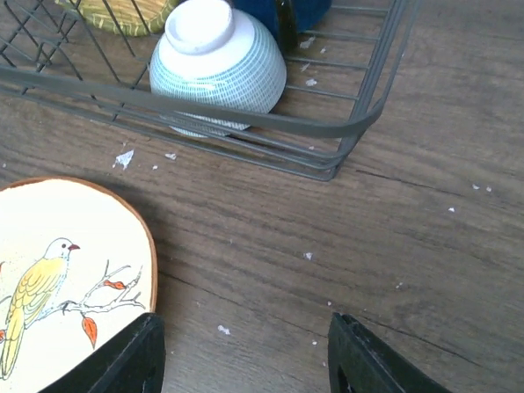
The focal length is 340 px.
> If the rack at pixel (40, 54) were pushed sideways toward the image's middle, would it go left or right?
right
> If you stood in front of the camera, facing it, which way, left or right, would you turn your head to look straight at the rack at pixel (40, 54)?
right
